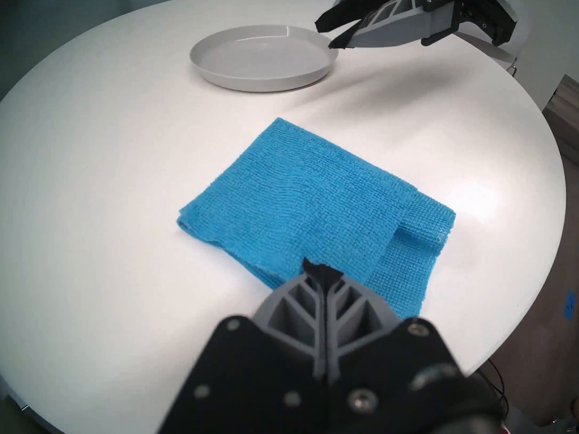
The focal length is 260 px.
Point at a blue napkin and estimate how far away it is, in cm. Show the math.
Pixel: (296, 198)
Endpoints: (222, 174), (427, 281)
Apparent span = sqrt((427 - 222)^2 + (281 - 174)^2) = 231 px
True span ≈ 15.1 cm
Depth = focal length * true span / apparent span = 260 * 15.1 / 231 = 17.0 cm
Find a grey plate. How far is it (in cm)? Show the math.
Pixel: (260, 58)
Endpoints: (191, 61), (337, 54)
Apparent span = sqrt((337 - 191)^2 + (61 - 54)^2) = 146 px
True span ≈ 18.2 cm
Depth = focal length * true span / apparent span = 260 * 18.2 / 146 = 32.4 cm
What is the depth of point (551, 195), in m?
0.217
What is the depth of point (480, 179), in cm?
22.0
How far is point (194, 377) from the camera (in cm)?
5.1
